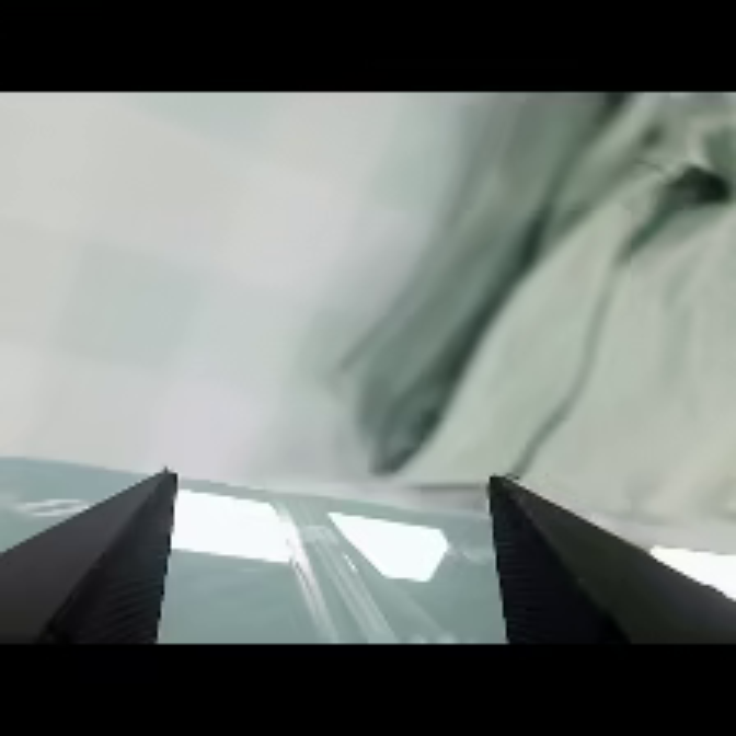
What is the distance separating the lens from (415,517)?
0.378 m

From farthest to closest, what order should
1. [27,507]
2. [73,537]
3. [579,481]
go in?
1. [579,481]
2. [27,507]
3. [73,537]

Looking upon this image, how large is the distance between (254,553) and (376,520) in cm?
6.0

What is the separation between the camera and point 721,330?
404mm

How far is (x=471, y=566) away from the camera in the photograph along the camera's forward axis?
0.406 metres

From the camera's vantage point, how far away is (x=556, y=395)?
37.2 cm

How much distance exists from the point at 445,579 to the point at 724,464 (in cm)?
18.9

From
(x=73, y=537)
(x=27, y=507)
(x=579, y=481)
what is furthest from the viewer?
(x=579, y=481)

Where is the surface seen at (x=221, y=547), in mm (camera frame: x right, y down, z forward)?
(-52, 71, 337)

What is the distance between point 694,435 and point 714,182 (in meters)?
0.149

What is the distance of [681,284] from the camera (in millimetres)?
374

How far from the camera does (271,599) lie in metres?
0.365

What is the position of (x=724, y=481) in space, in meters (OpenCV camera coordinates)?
(0.228, 0.060, 0.472)

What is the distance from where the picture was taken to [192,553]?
331 mm

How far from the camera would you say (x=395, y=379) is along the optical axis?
332 millimetres

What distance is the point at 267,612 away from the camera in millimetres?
369

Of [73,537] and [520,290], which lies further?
[520,290]

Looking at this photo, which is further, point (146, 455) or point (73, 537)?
point (146, 455)

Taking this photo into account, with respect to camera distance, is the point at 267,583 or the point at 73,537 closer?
the point at 73,537

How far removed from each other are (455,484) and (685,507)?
17.6cm

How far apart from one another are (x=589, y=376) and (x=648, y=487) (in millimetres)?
103

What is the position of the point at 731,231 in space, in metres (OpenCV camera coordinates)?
(0.181, -0.070, 0.369)

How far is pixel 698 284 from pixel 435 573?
0.190m
